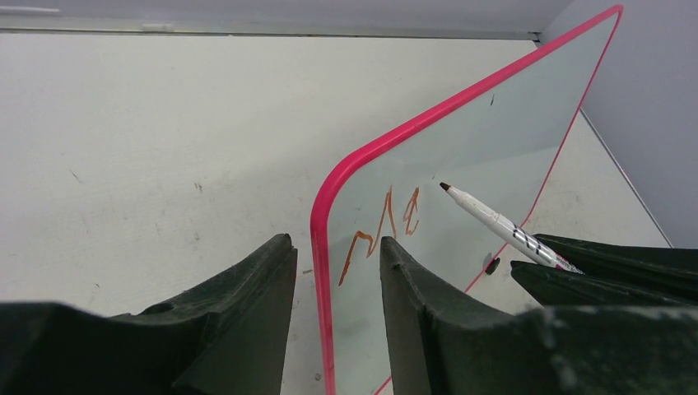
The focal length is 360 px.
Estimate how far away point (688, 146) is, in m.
0.690
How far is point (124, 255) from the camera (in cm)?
34.7
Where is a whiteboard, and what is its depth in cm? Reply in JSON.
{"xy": [481, 144], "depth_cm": 22.8}
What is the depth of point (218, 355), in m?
0.062
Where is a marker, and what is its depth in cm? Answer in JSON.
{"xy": [542, 254], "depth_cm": 18.4}
